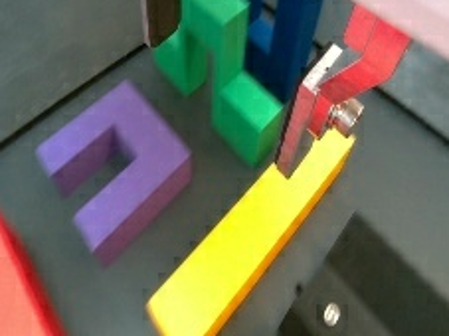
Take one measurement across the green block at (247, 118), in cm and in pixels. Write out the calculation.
Real size ≈ 5.7 cm
Edge pixels: (225, 140), (270, 96)
Size in the image = √((270 − 225)² + (140 − 96)²) = 63 px
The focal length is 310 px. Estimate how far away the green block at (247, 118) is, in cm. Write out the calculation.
Distance from the camera = focal length × real size ÷ size in the image = 310 × 5.7 ÷ 63 = 28.0 cm
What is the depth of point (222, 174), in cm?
29.8
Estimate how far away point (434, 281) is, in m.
0.249
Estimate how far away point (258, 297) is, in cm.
24.5
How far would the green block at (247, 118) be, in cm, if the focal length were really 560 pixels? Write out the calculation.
Distance from the camera = focal length × real size ÷ size in the image = 560 × 5.7 ÷ 63 = 50.7 cm
